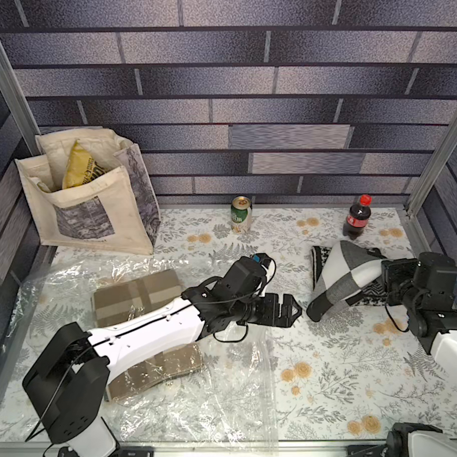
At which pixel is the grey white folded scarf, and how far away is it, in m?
(350, 270), 0.894 m
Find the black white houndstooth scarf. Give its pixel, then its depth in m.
(372, 297), 0.985 m
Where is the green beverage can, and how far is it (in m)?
(241, 207), 1.085 m
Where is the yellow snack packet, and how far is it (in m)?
(82, 169), 0.996 m
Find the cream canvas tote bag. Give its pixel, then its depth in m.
(119, 211), 1.011 m
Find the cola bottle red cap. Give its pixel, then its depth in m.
(356, 222), 1.077 m
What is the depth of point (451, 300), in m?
0.632
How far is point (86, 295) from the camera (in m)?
1.013
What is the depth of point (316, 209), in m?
1.237
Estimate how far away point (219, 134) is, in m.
1.071
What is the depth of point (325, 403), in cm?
83.7
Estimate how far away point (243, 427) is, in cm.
80.3
